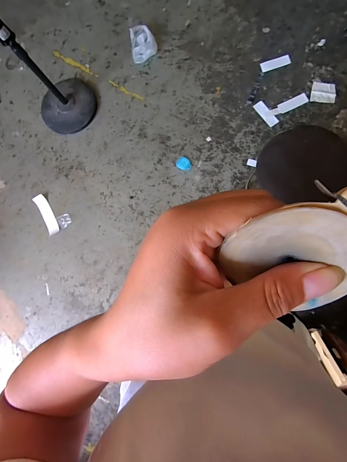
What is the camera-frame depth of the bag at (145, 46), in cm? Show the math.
Edges: (142, 24), (142, 64)
Physical size across the line of sight ≈ 24.7 cm
Size in pixels = 64 - 24 = 40 px
Focal length ≈ 230 px
Distance from the camera = focal length × physical size / size in pixels = 230 × 24.7 / 40 = 142.0 cm
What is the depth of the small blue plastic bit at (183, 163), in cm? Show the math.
Edges: (175, 163), (191, 163)
Physical size across the line of sight ≈ 9.1 cm
Size in pixels = 191 - 175 = 16 px
Distance from the camera = focal length × physical size / size in pixels = 230 × 9.1 / 16 = 130.8 cm
